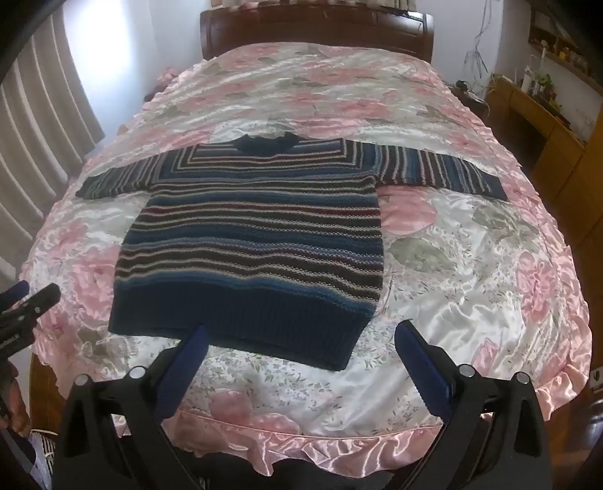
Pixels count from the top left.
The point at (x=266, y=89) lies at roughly 82 cm from the camera.
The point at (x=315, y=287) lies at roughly 33 cm from the camera.
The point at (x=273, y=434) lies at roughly 23 cm from the camera.
